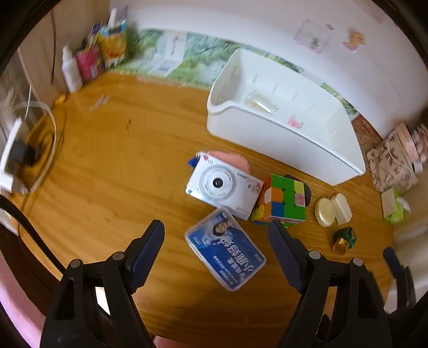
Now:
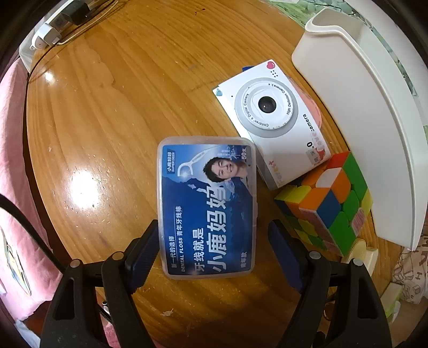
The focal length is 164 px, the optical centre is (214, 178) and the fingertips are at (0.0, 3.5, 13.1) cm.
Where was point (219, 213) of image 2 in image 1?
[232, 246]
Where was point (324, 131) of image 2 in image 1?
[253, 163]
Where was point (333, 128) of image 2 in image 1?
[258, 156]
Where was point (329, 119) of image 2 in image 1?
[252, 152]
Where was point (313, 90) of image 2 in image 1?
[232, 142]
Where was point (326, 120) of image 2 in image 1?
[251, 155]
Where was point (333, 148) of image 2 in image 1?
[264, 168]
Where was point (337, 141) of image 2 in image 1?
[264, 162]
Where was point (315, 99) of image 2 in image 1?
[237, 147]
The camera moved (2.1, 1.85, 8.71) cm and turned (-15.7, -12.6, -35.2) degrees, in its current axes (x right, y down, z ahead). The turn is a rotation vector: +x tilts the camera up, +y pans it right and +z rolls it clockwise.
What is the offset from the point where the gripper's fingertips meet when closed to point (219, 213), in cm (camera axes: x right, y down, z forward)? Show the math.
Match in image 1: (232, 246)
Lens distortion: too large to triangulate
Depth ≈ 9.2 cm
Right of the camera = (x − centre x) × depth / focal length = (219 − 214) × 9.2 / 164 = 0.3 cm
Down from the camera = (y − centre y) × depth / focal length = (213 − 178) × 9.2 / 164 = 2.0 cm
From the fingertips = (right, down, depth) − fingertips = (0.3, 2.0, 9.2) − (0.0, 3.5, 13.1) = (0.3, -1.5, -3.9) cm
Between the fingers? no
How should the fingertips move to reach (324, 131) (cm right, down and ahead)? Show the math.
Match in image 1: (253, 163)
Lens distortion: too large to triangulate
Depth ≈ 13.6 cm
Right of the camera ≈ 11.3 cm
Down from the camera ≈ -4.9 cm
From the fingertips = (right, down, depth) − fingertips = (11.3, -4.9, 13.6) − (0.0, 3.5, 13.1) = (11.3, -8.4, 0.5) cm
Between the fingers? no
